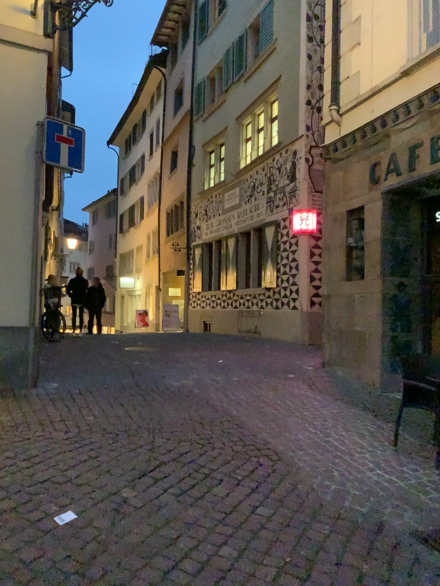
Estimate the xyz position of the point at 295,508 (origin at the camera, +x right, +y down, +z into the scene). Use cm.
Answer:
(47, 135, 297)

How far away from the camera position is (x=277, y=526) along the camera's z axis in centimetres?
273

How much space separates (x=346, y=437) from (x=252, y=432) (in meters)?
0.83

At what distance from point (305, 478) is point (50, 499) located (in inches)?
67.0

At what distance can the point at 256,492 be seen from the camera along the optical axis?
3152 mm

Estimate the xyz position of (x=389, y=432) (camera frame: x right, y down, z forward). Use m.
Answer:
(1.56, 1.33, 4.45)

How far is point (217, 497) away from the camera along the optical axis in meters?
3.03

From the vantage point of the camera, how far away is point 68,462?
3314 mm

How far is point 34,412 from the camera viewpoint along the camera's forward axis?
441 cm

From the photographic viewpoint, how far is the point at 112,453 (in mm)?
3568

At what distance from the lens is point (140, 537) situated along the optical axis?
2.47 metres

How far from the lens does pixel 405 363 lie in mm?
4074

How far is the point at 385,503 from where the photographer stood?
3.11m

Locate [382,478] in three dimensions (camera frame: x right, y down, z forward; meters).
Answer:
(1.18, 1.38, 3.50)
